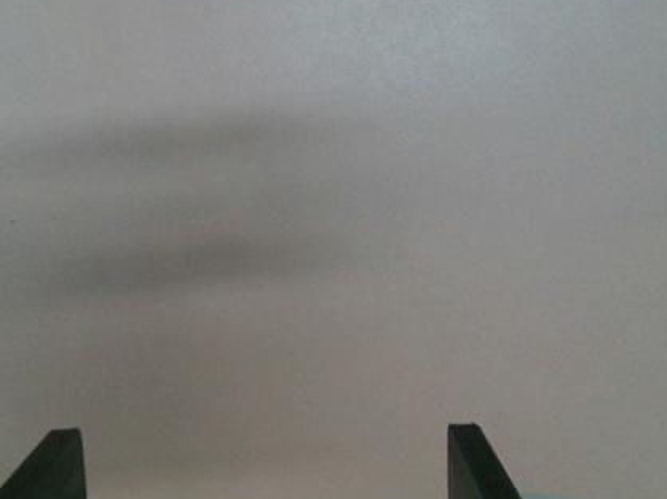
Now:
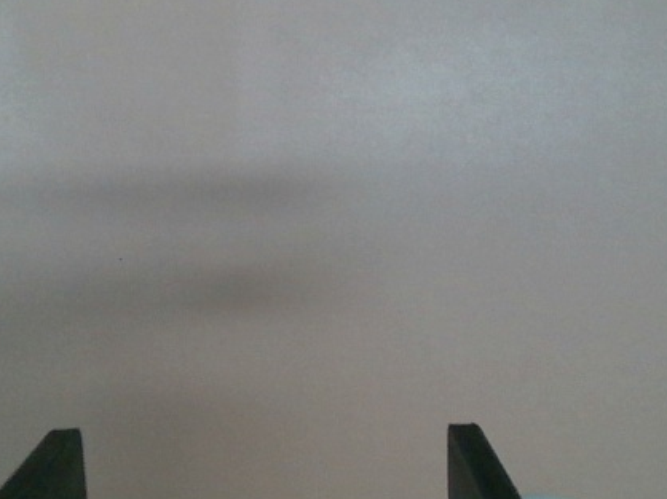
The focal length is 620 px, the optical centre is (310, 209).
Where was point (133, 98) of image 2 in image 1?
[2, 39]
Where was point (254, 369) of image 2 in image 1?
[174, 329]
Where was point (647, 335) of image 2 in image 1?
[591, 260]
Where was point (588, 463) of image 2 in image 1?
[535, 397]
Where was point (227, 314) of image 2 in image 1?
[138, 274]
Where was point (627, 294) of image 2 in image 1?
[569, 217]
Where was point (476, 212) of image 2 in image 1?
[400, 141]
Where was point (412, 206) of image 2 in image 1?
[329, 139]
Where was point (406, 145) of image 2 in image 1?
[316, 72]
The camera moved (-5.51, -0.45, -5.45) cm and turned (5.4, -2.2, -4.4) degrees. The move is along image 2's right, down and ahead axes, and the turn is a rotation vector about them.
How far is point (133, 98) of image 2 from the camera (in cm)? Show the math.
Match in image 1: (2, 39)
Lens distortion: small
Corrected for the turn = (2, 39) rotated by (-5.4, 2.2, 4.4) degrees = (49, 82)
Parallax in x = 49 − 133 = -84 px
Pixels from centre = 49 − 310 = -261 px
Depth = (focal length × move right − pixels from centre × move ahead) / parallax = (620 × (-5.51) − (-261) × (-5.45)) / (-84) = (-3416.2 − 1422.45) / (-84) = -4838.65 / (-84) = 57.6 cm
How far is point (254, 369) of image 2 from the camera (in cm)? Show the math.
Match in image 1: (174, 329)
Lens distortion: small
Corrected for the turn = (174, 329) rotated by (-5.4, 2.2, 4.4) degrees = (185, 380)
Parallax in x = 185 − 254 = -69 px
Pixels from centre = 185 − 310 = -125 px
Depth = (focal length × move right − pixels from centre × move ahead) / parallax = (620 × (-5.51) − (-125) × (-5.45)) / (-69) = (-3416.2 − 681.25) / (-69) = -4097.45 / (-69) = 59.4 cm
